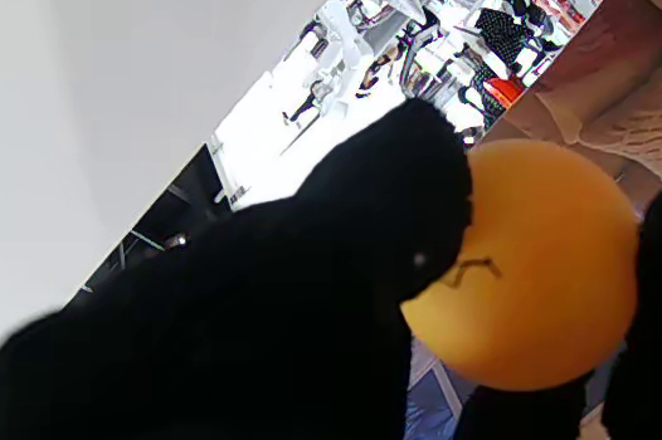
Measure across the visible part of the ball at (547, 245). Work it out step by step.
True span ~ 4.1 cm
Opposite edges: (486, 384), (585, 159)
Apparent span = sqrt((585 - 486)**2 + (384 - 159)**2) = 246 px
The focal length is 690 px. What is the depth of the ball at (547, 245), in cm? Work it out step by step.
Distance = focal length * true span / apparent span = 690 * 4.1 / 246 = 11.5 cm
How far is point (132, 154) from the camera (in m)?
1.075
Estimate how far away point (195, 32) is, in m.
1.013
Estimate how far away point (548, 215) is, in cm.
10.9
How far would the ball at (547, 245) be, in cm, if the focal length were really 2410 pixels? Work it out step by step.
Distance = focal length * true span / apparent span = 2410 * 4.1 / 246 = 40.2 cm
